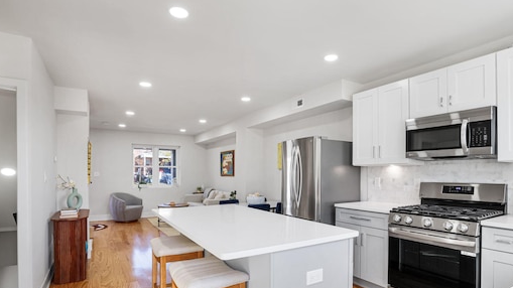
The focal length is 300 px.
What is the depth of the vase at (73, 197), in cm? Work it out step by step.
Edges: (74, 187), (74, 209)
True span ~ 29.4 cm
Span in the image = 209 - 187 = 22 px
Depth = focal length * true span / span in the image = 300 * 29.4 / 22 = 400.9 cm
